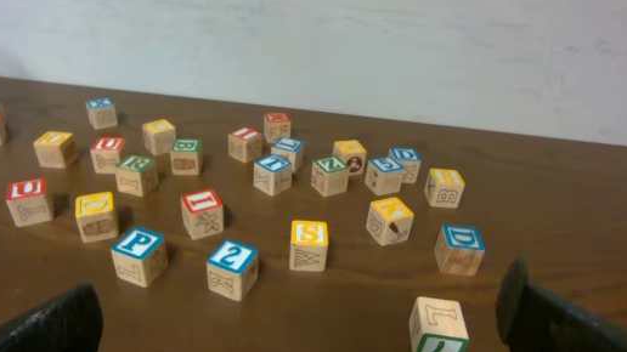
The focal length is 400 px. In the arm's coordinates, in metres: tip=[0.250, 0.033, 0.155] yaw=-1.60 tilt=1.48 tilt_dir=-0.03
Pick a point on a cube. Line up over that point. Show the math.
Cube: pixel (436, 323)
Spot straight below the gripper: below the picture
Gap right in the picture: about 0.097 m
Gap up in the picture: about 0.112 m
Picture right, in the arm's axes = (cos(yaw), sin(yaw)) = (cos(-1.60), sin(-1.60)) = (-0.029, -1.000)
Picture up, in the arm's axes = (-sin(yaw), cos(yaw)) = (1.000, -0.029)
Move = gap right * picture right + gap up * picture up = 0.097 * (-0.029, -1.000) + 0.112 * (1.000, -0.029) = (0.109, -0.100) m
Target = tip + move = (0.250, 0.033) + (0.109, -0.100) = (0.359, -0.067) m
Length of the move = sqrt(0.109^2 + (-0.100)^2) = 0.148 m
Already lined up (within 0.02 m)? 0.148 >= 0.02, so no
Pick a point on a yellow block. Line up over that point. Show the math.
Yellow block: pixel (94, 203)
Spot straight below the gripper: below the picture
Gap right in the picture: about -0.172 m
Gap up in the picture: about 0.217 m
Picture right, in the arm's axes = (cos(yaw), sin(yaw)) = (cos(-1.60), sin(-1.60)) = (-0.029, -1.000)
Picture up, in the arm's axes = (-sin(yaw), cos(yaw)) = (1.000, -0.029)
Move = gap right * picture right + gap up * picture up = -0.172 * (-0.029, -1.000) + 0.217 * (1.000, -0.029) = (0.222, 0.166) m
Target = tip + move = (0.250, 0.033) + (0.222, 0.166) = (0.472, 0.199) m
Length of the move = sqrt(0.222^2 + 0.166^2) = 0.277 m
Already lined up (within 0.02 m)? 0.277 >= 0.02, so no
